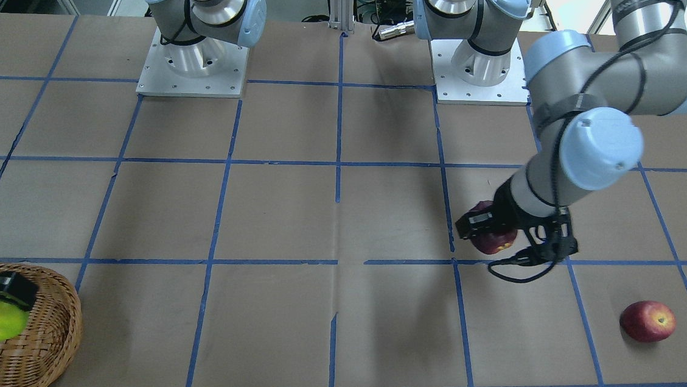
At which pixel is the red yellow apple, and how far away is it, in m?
(642, 320), 0.766 m
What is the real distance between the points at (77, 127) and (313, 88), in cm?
55.5
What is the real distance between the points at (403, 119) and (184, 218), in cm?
55.0
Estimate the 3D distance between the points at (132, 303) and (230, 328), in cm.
19.4
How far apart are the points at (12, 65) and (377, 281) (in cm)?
107.3
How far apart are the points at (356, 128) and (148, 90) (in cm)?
52.1
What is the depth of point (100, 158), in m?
0.947
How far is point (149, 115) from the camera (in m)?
1.014
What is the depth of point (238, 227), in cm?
88.0
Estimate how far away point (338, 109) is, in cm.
104.5
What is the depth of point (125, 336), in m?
0.766
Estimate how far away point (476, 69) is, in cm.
106.6
